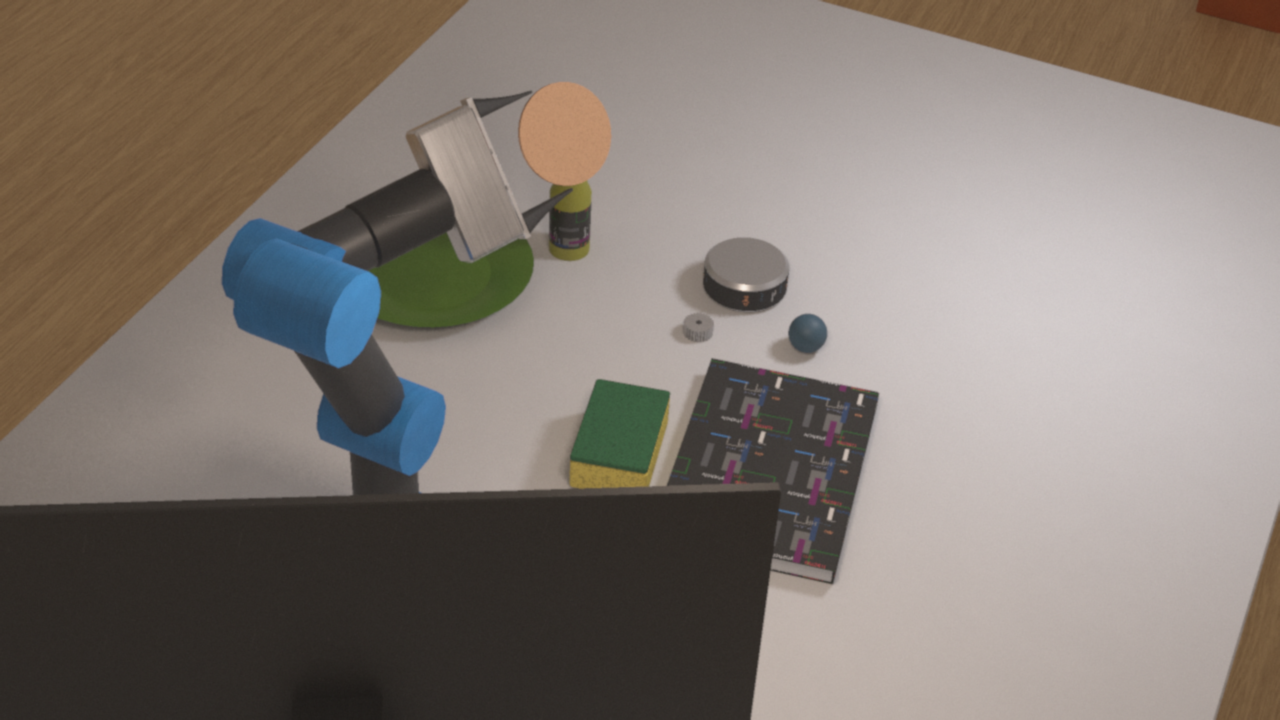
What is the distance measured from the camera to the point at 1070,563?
169.2 centimetres

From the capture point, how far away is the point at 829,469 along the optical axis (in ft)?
5.715

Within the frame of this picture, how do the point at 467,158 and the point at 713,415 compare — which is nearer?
the point at 467,158

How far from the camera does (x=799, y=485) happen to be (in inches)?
67.90

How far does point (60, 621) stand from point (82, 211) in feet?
8.191

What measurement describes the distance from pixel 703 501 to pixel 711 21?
1.327 meters

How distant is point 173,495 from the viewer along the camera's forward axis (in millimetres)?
1703

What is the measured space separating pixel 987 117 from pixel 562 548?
1.236 metres

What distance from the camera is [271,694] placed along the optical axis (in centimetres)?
118.7

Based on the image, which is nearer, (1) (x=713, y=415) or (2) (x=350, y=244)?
(2) (x=350, y=244)

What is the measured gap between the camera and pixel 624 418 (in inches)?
68.80

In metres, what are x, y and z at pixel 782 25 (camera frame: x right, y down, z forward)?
(0.172, -0.404, 2.342)

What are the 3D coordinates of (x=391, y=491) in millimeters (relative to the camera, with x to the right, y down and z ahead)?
(-203, 107, 1584)

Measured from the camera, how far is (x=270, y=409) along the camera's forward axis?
1.792 meters

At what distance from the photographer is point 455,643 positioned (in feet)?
3.842

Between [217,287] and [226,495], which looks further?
[217,287]

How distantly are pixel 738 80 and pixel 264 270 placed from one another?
3.267ft
